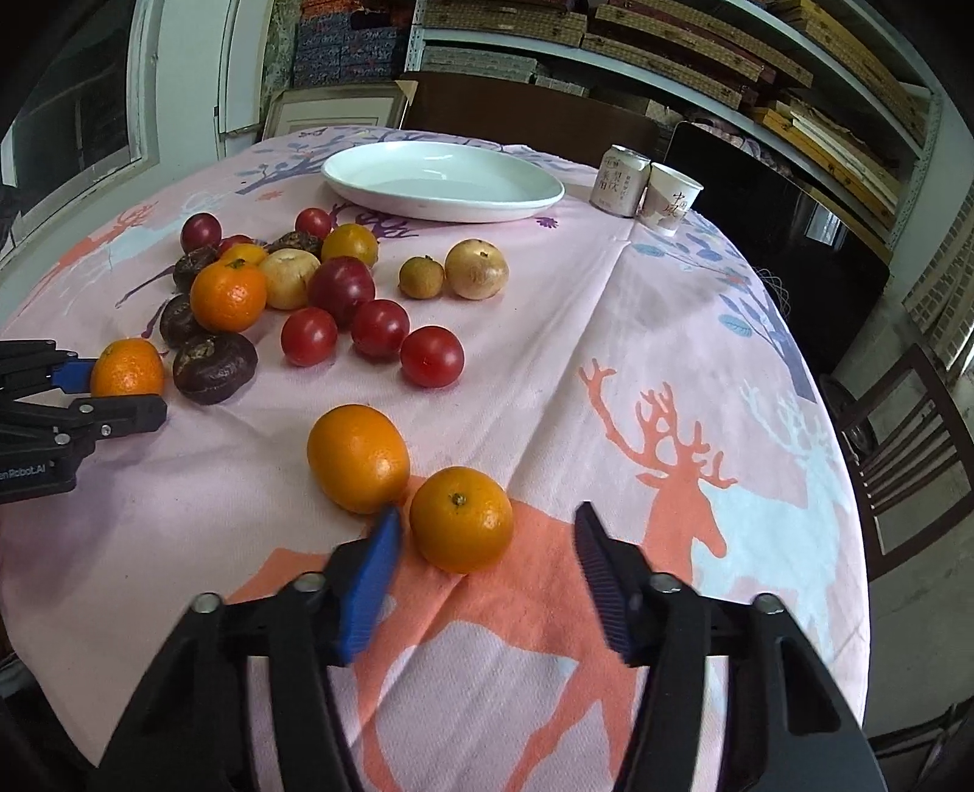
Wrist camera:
Which way in the image would the small orange at (461, 515) need to slide to cover the dark brown fruit at (211, 367), right or left?
A) right
B) left
B) left
Does nudging the small orange at (461, 515) on its left side, as the camera sees it, move it farther or closer, relative to the dark brown fruit at (211, 367)?
A) closer
B) farther
B) farther
